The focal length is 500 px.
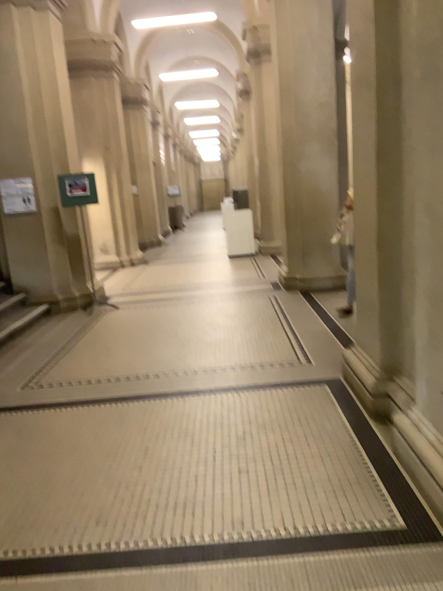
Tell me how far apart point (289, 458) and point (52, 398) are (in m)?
2.02

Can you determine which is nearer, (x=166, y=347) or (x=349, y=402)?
(x=349, y=402)

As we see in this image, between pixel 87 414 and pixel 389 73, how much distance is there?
286cm

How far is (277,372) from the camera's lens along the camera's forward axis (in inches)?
156

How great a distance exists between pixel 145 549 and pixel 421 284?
1.66 meters

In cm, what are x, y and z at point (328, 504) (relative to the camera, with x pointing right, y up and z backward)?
(49, -95, -226)

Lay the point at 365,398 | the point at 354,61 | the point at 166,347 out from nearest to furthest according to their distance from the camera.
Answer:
1. the point at 354,61
2. the point at 365,398
3. the point at 166,347

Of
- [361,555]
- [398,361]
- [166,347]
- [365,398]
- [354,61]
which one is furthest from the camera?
[166,347]

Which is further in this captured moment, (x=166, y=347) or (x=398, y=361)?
(x=166, y=347)

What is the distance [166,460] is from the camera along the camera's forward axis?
2767mm

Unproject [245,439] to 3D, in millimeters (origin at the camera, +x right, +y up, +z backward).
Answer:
(141, -853, -2932)

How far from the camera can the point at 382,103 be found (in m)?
2.79

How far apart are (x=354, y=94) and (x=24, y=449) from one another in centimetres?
301

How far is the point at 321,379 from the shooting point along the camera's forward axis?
3.74m

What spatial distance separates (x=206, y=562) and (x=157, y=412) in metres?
1.52

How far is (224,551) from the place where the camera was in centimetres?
203

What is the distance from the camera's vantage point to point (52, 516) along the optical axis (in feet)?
7.72

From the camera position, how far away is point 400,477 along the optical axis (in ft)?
8.01

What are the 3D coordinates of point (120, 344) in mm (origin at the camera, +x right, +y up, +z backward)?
(-1019, -496, -4988)

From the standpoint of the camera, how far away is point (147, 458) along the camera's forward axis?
2.81 meters

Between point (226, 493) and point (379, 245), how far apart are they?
166 cm

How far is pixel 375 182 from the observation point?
2935mm
